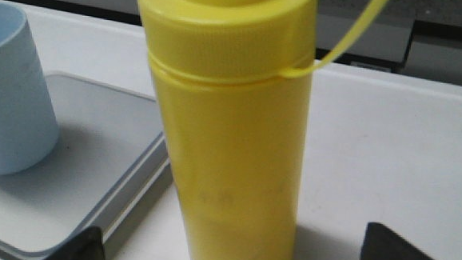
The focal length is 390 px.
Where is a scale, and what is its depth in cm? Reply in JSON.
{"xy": [109, 158], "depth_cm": 25.8}
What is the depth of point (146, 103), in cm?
30.2
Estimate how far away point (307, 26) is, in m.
0.122
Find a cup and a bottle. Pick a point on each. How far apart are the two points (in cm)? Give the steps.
Cup: pixel (17, 120), depth ≈ 22.4 cm
Bottle: pixel (228, 26), depth ≈ 11.1 cm
Offset in the image plane ≈ 12.2 cm
Depth offset = 22.4 − 11.1 = 11.3 cm
Total distance = √(offset in the image plane² + depth offset²) = √(12.2² + 11.3²) = 16.6 cm
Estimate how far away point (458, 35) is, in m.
0.354
